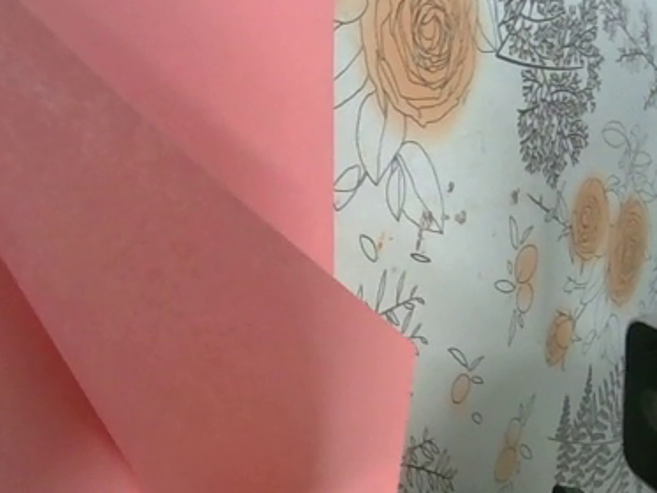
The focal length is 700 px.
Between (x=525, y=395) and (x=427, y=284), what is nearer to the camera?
(x=427, y=284)

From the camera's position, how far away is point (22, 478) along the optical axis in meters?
0.09

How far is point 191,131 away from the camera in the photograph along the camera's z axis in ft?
0.34

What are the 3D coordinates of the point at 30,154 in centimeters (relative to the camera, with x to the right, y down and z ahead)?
(-3.4, -1.0, 8.0)

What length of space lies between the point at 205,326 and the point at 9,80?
3.8 centimetres

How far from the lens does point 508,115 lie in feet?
0.58

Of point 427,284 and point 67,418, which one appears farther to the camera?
point 427,284

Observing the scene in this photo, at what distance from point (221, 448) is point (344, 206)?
5.4 cm

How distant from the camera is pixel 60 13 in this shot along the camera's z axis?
3.46 inches

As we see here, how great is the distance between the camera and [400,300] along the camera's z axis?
0.15 meters

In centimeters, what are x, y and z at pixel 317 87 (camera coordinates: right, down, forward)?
(-0.2, -2.8, 12.4)

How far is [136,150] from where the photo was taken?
0.08 meters

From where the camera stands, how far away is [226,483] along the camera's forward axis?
0.343 feet

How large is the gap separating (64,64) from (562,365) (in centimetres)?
19.0

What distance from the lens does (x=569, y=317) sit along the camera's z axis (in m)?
0.22

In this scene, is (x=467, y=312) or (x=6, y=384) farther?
(x=467, y=312)
